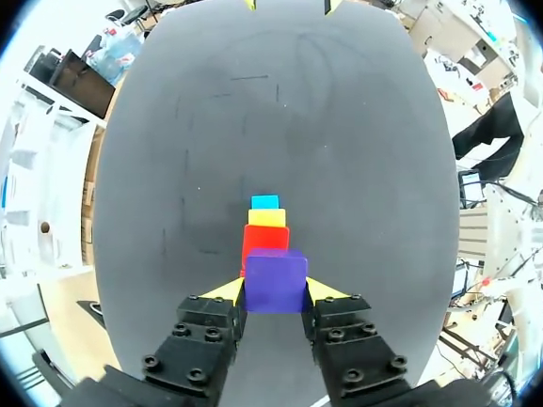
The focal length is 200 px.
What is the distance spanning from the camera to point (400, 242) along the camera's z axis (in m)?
0.242

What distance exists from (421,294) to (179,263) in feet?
1.259

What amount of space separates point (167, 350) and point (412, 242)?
316mm

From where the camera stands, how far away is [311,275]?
24.4 centimetres

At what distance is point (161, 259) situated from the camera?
253mm

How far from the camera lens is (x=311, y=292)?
0.089 metres

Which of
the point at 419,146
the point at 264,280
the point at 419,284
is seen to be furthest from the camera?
the point at 419,146

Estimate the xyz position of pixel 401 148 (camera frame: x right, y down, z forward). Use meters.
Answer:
(0.204, -0.088, 0.255)

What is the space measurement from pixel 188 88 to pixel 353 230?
34.3cm

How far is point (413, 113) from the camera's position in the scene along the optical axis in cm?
25.9

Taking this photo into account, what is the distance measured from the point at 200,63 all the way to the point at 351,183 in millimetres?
333

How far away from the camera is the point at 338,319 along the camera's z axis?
71 mm

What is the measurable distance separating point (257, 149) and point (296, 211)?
98 millimetres

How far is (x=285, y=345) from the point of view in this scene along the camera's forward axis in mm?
236

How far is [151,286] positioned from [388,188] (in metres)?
0.386

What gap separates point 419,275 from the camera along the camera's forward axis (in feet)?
0.771

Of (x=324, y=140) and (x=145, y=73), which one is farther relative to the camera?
(x=145, y=73)

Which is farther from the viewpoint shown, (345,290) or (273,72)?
(273,72)

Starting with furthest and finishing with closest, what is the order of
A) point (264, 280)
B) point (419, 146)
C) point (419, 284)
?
point (419, 146) > point (419, 284) > point (264, 280)

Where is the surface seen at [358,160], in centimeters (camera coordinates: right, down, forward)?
(12.1, -6.1, 25.6)

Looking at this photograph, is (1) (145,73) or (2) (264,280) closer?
(2) (264,280)

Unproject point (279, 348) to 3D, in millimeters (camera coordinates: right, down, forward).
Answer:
(10, 214, 236)

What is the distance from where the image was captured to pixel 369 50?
272mm
